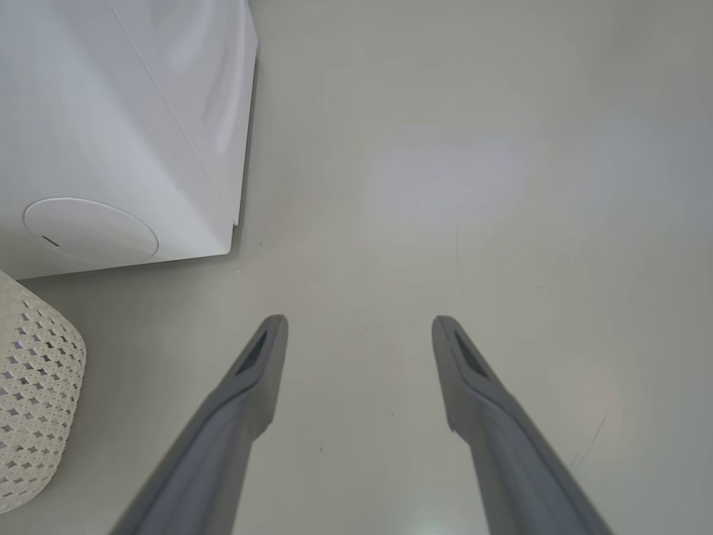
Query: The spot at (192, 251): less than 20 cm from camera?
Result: no
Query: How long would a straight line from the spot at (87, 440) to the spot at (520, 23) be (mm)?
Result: Roughly 752 mm.
